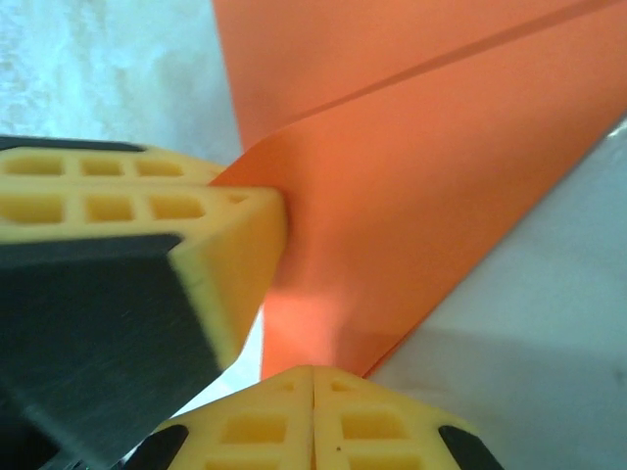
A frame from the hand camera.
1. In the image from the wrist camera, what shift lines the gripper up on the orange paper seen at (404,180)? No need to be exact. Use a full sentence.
To face the orange paper seen at (404,180) head-on, the hand should translate 2 centimeters to the right and 5 centimeters up.
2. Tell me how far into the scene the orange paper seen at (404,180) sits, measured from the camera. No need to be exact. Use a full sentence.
From where the picture was taken, the orange paper seen at (404,180) is about 8 centimeters away.
